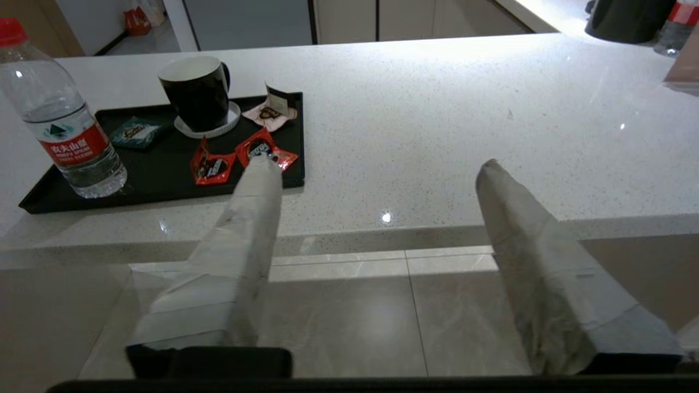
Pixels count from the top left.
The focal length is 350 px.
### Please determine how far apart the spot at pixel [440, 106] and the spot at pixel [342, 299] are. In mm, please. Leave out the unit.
899

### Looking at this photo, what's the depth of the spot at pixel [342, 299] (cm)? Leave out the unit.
129.0

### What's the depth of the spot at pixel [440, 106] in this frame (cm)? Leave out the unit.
58.5

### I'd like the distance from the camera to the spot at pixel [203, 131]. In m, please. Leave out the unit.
0.547

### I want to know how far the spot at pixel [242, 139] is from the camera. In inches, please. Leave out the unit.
21.2

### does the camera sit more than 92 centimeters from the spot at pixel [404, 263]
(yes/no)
yes

